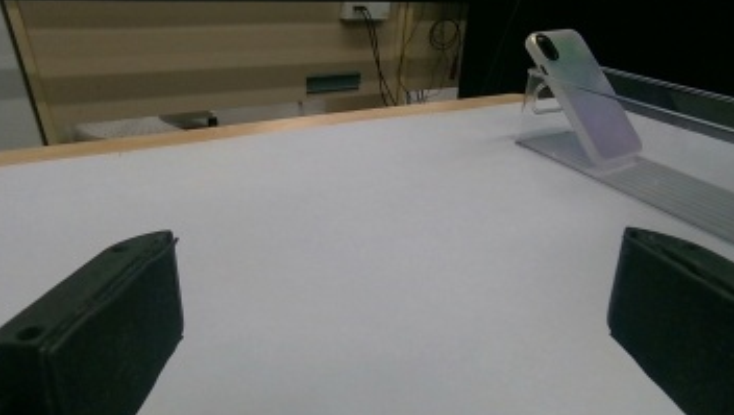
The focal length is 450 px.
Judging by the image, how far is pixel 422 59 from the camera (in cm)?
170.7

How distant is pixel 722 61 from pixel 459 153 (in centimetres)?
81.3

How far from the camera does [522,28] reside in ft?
4.55

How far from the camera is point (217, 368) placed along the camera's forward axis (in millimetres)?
192

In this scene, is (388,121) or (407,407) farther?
(388,121)

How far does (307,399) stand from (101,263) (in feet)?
0.42

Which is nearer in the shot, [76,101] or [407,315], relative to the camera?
[407,315]

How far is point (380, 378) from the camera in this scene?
7.68 inches

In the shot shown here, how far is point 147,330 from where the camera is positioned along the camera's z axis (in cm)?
7.7

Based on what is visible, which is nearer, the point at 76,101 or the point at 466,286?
the point at 466,286

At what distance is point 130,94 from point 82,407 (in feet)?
4.68

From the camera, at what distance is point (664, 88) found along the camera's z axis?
0.42 m

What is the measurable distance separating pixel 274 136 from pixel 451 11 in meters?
1.44

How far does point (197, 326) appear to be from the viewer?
21.4 centimetres

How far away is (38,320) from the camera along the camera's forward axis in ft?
0.19

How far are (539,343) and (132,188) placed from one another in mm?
293

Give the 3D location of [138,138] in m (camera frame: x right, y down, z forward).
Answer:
(-0.241, -0.073, 0.467)

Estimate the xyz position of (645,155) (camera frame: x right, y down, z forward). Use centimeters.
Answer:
(22.6, -4.2, 37.8)

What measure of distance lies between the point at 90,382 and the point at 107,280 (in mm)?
16

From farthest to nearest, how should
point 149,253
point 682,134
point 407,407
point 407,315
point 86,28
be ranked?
point 86,28 → point 682,134 → point 407,315 → point 407,407 → point 149,253

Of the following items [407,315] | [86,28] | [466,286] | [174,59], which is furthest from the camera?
[174,59]

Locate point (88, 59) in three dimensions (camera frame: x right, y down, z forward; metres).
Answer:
(-0.748, -0.398, 1.184)

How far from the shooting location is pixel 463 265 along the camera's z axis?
0.28 meters
